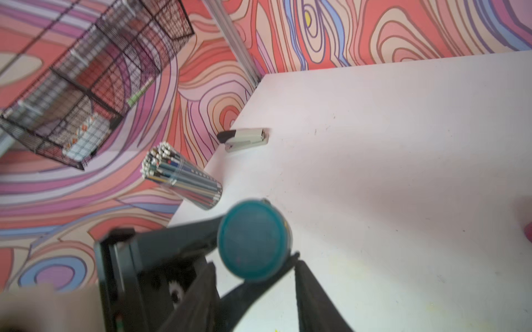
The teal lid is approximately 0.032m in width.
